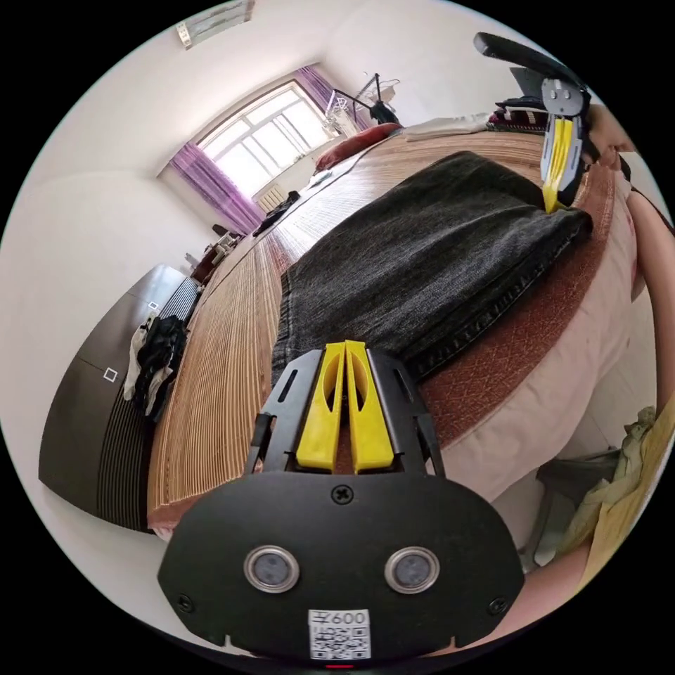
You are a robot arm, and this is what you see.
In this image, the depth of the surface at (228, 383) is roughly 479mm.
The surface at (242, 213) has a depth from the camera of 4236mm.
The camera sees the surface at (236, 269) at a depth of 1224mm.
